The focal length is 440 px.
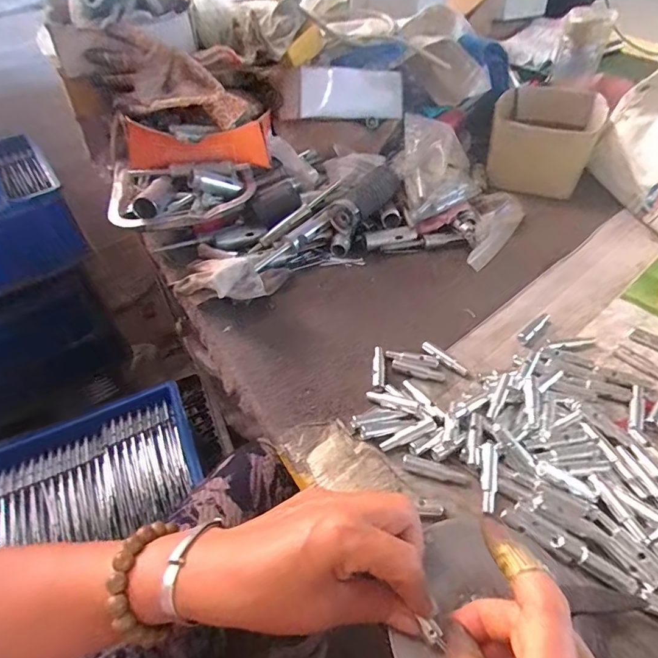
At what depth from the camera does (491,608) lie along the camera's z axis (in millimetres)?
240

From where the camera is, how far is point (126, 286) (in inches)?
53.89

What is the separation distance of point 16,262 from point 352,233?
593 mm

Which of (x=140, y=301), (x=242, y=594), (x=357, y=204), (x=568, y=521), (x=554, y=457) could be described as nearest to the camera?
(x=242, y=594)

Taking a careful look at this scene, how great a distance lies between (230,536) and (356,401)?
17.0cm

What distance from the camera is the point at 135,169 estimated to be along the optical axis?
0.583 metres

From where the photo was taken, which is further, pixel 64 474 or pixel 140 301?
pixel 140 301

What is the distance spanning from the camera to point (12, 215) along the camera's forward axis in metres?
0.697

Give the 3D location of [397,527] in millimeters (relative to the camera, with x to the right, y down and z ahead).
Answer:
(43, 126, 278)

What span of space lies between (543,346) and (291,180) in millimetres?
386

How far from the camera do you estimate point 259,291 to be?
19.81 inches

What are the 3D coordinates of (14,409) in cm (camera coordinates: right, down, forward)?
(-64.0, 16.3, 89.6)

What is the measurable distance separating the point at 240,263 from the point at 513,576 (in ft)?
1.210

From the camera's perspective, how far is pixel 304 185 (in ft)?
1.999

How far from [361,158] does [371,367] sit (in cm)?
32.9

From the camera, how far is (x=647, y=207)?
571mm

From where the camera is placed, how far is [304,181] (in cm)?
60.1

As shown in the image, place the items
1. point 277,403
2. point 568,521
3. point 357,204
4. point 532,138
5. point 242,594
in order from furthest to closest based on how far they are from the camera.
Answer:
1. point 532,138
2. point 357,204
3. point 277,403
4. point 568,521
5. point 242,594

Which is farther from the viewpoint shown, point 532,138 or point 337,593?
point 532,138

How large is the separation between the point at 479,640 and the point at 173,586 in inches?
6.85

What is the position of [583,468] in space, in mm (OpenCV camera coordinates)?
(199, 109, 345)

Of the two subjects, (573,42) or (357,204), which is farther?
(573,42)

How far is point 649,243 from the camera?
57.1 cm
